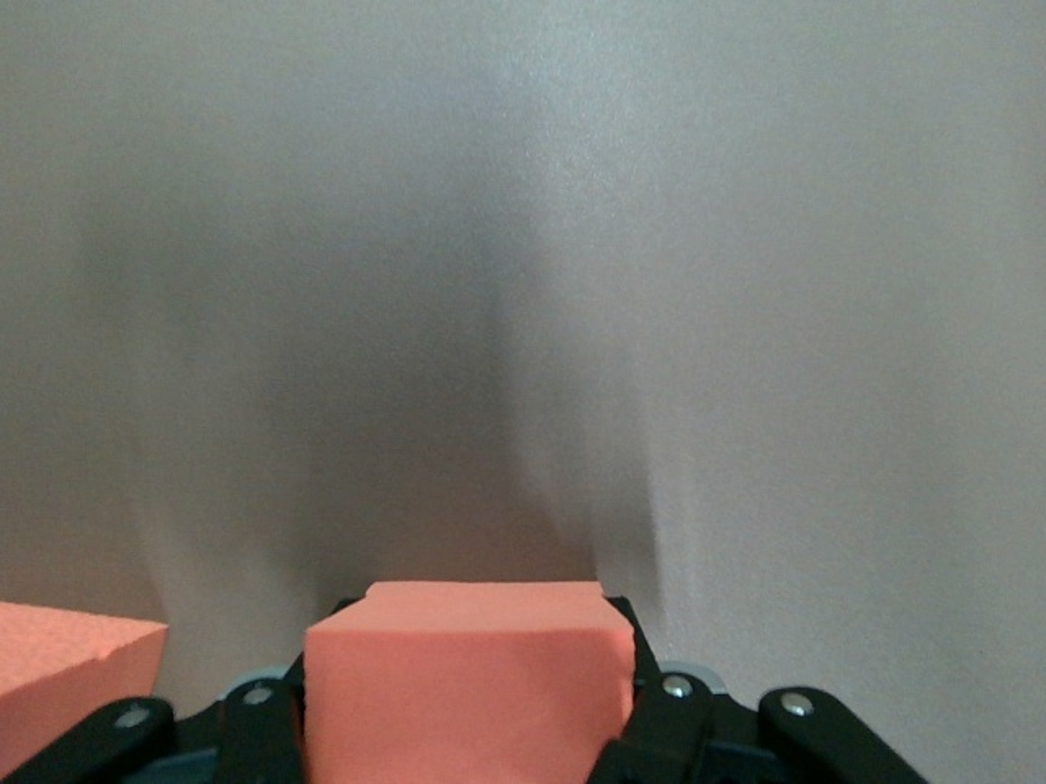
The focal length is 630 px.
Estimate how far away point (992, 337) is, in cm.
19.1
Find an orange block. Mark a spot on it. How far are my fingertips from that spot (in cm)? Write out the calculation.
Where the fingertips would meet: at (485, 624), depth ≈ 16.4 cm
Orange block: at (442, 681), depth ≈ 11.1 cm
Forward = object depth − fingertip depth = 11.1 − 16.4 = -5.3 cm
Right of the fingertips ≈ -0.4 cm
Down from the fingertips ≈ -0.9 cm
Straight-line distance = √(forward² + right² + down²) = √((-5.3)² + (-0.4)² + (-0.9)²) = 5.4 cm
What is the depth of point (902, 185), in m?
0.197
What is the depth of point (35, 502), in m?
0.173
